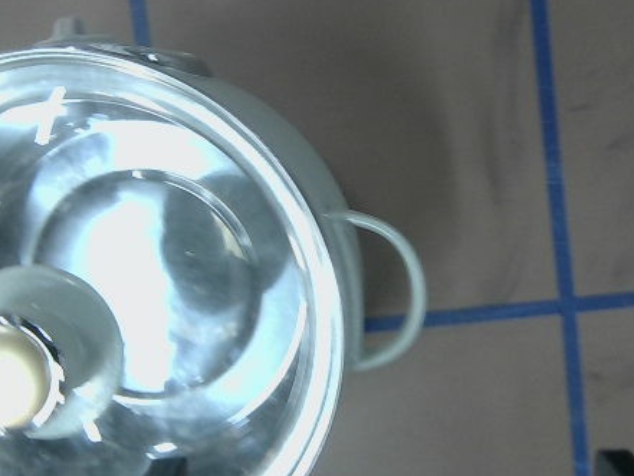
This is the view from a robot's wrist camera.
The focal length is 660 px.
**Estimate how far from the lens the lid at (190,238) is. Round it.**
38 cm

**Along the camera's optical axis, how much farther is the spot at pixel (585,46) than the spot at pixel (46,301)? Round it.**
13 cm

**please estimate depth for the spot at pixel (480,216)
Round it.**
41 cm

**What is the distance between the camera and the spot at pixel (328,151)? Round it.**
41 cm

